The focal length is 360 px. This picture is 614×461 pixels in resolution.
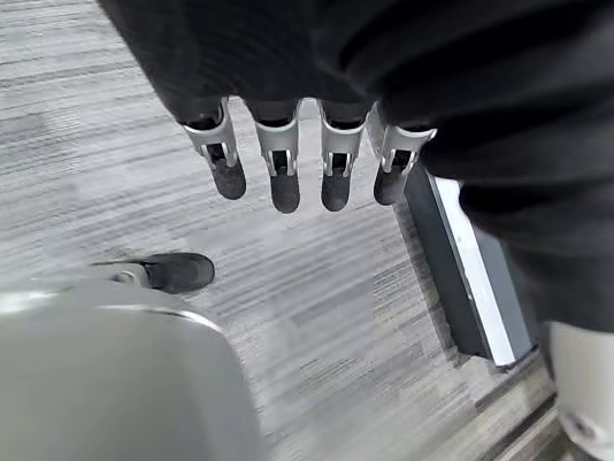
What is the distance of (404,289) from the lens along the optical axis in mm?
682

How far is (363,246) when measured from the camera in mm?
654

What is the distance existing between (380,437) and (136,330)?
653 mm

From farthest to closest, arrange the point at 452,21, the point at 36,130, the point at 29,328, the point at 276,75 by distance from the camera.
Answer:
the point at 36,130
the point at 29,328
the point at 276,75
the point at 452,21

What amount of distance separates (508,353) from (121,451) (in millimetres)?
668

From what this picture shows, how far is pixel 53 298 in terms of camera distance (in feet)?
0.621

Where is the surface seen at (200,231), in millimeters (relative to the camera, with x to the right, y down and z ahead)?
(-159, 2, 539)

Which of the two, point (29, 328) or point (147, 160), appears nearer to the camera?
point (29, 328)

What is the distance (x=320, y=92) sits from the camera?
8.4 centimetres

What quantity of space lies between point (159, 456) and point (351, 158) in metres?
0.124

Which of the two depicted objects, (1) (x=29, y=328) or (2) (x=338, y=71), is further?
(1) (x=29, y=328)

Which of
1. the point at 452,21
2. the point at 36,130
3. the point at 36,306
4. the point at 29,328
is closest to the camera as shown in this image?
the point at 452,21

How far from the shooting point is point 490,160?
0.063 metres

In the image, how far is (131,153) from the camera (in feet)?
1.670

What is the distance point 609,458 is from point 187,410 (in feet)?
0.348

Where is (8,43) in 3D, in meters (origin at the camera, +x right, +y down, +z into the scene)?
(-0.376, -0.236, 0.467)

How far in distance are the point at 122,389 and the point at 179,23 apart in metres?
0.093

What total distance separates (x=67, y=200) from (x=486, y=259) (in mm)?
631

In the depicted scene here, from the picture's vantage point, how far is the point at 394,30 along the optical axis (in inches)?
2.24

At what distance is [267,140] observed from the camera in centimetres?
13.9

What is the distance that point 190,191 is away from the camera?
537 mm

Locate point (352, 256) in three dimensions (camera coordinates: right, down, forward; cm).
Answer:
(8.2, 4.8, 64.2)

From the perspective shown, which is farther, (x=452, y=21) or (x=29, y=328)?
(x=29, y=328)
